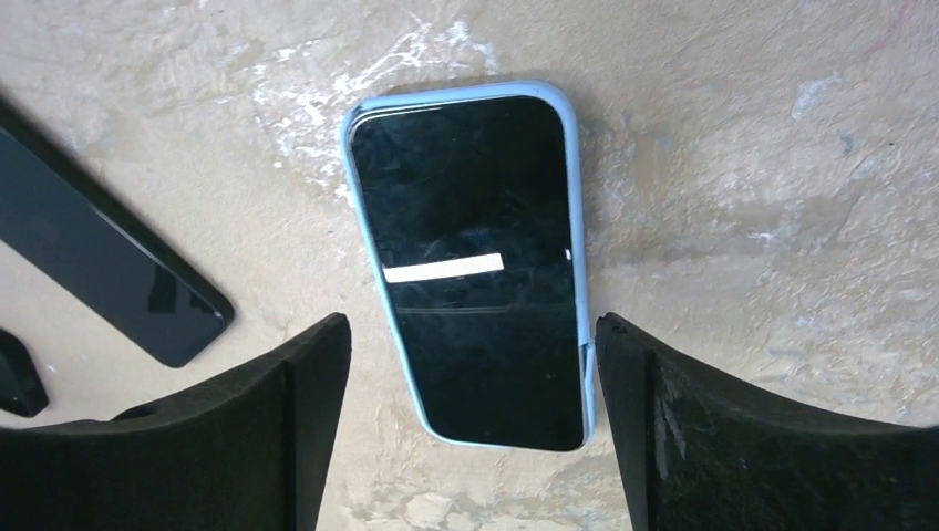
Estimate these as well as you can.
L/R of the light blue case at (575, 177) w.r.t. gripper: right
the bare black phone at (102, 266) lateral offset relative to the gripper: 6.9 inches to the left
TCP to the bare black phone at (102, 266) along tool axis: 2.4 inches
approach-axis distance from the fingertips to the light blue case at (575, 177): 1.1 inches
